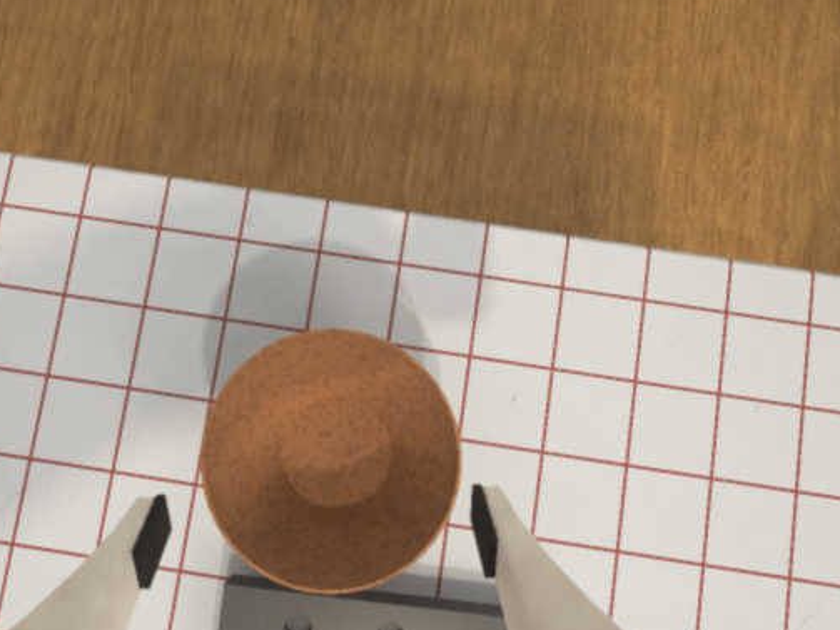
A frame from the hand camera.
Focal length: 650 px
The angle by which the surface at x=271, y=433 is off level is 55 degrees.
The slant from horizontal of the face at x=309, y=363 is 61 degrees.
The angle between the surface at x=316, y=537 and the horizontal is 58 degrees.
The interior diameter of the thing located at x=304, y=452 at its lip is 91mm.
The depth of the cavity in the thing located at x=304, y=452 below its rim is 42mm.
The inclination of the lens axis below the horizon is 80 degrees.
